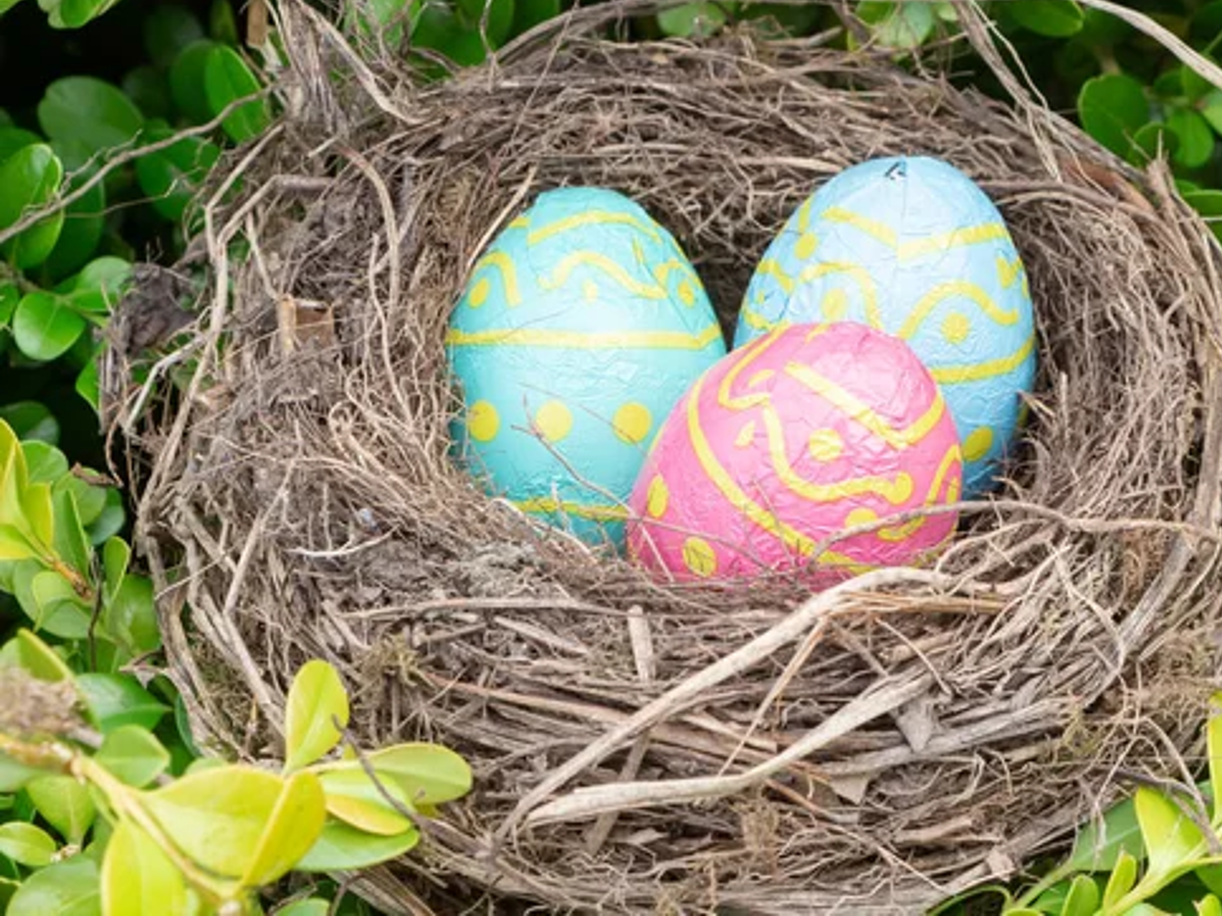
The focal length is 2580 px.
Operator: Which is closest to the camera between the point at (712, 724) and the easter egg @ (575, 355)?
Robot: the point at (712, 724)
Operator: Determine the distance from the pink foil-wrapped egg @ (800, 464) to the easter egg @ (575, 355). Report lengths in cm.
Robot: I'd say 4.0cm.
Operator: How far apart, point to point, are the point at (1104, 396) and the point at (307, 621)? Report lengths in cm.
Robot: Around 10.2cm, point to point.
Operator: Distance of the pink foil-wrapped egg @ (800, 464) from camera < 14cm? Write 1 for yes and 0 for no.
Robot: 0
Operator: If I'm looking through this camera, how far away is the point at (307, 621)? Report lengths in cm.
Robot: The point at (307, 621) sits about 27.8cm away.
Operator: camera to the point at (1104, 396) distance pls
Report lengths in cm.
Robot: Estimated at 31.7cm.
